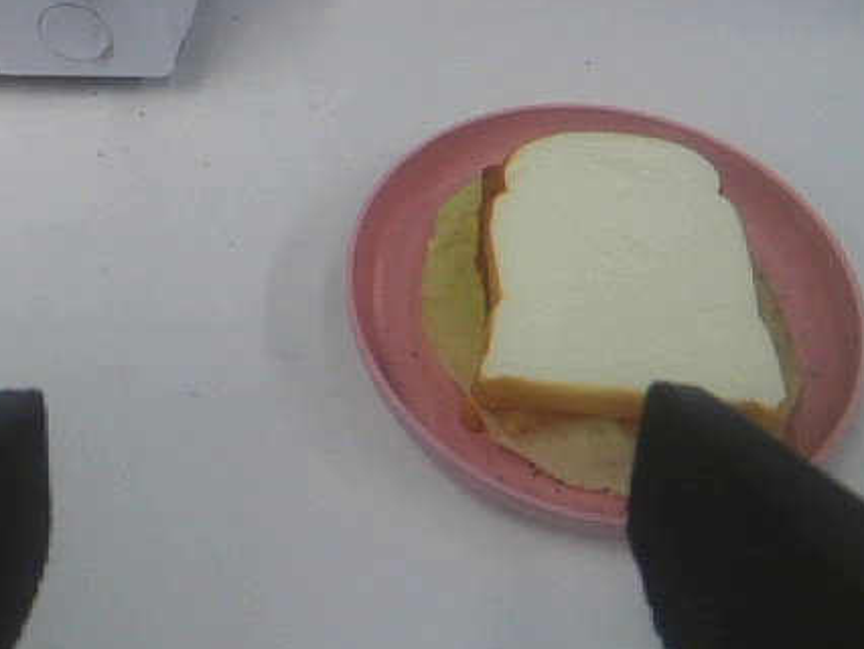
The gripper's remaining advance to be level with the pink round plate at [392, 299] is 294 mm.
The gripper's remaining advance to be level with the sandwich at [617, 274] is 255 mm.
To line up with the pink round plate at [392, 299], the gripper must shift right.
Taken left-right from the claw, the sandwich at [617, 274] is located 113 mm right.
